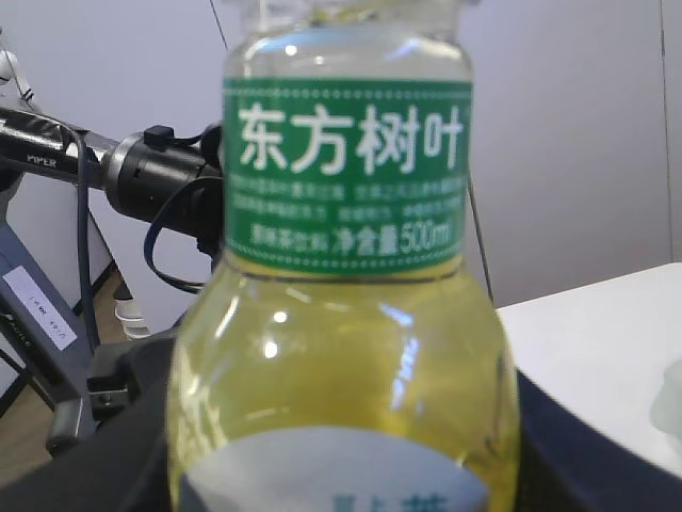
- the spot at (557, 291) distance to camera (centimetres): 127
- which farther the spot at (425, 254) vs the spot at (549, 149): spot at (549, 149)
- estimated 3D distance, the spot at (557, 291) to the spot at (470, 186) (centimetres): 36
